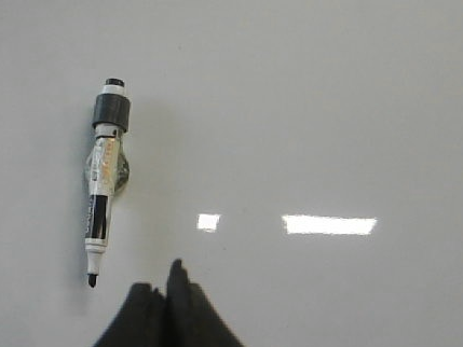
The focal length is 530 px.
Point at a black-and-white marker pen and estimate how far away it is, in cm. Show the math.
Pixel: (105, 180)
Endpoints: (106, 247), (108, 79)
Span in pixels = √((108 - 106)² + (247 - 79)²) = 168 px
Real span ≈ 10.6 cm
Distance from the camera = focal length · real span / span in pixels = 530 · 10.6 / 168 = 33.4 cm
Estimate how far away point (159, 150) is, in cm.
37.8
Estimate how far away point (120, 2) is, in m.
0.39
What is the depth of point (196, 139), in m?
0.38
